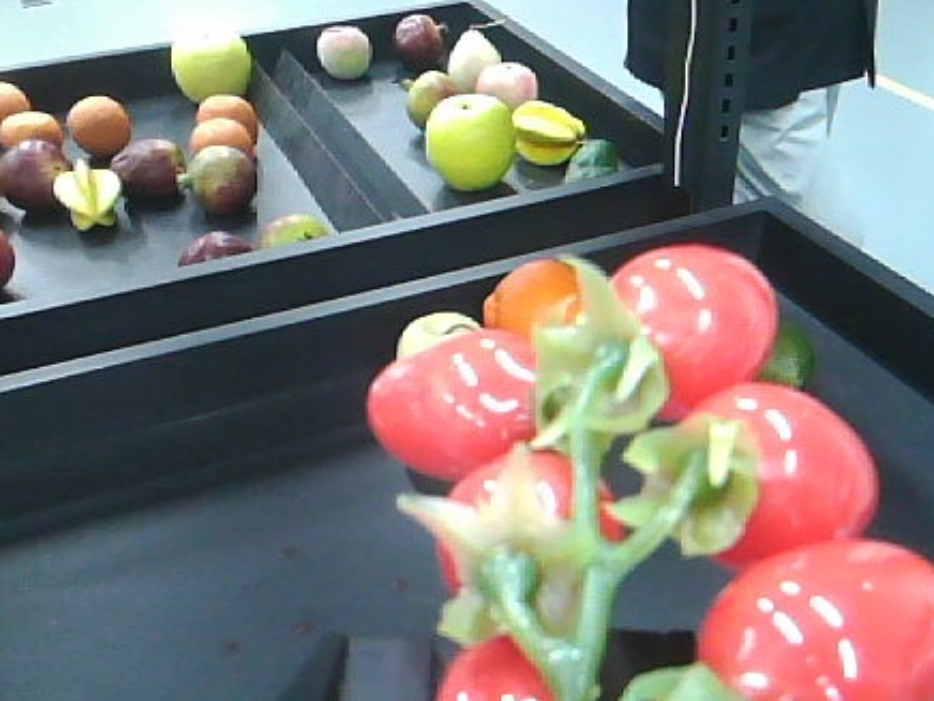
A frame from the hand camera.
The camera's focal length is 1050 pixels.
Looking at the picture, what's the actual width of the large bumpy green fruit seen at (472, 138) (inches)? about 4.0 in
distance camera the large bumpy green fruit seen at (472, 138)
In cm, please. about 121.0 cm
